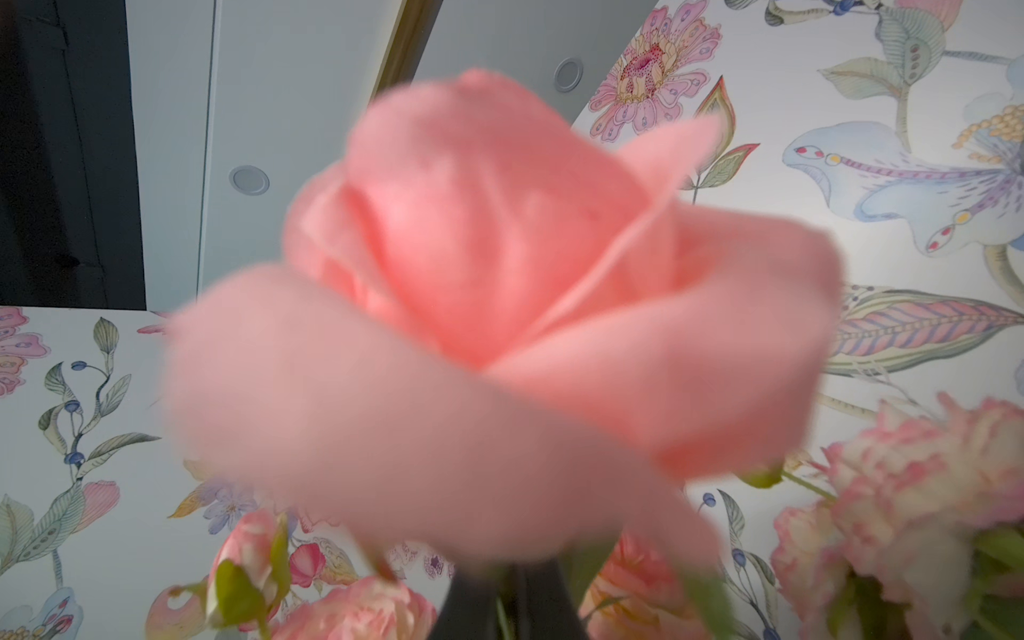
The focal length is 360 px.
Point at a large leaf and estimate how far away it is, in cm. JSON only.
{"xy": [862, 78], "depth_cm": 29.7}
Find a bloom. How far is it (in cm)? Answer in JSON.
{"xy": [645, 85], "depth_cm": 45.3}
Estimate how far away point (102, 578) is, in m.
0.36
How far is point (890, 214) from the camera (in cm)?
28.0
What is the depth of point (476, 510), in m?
0.07
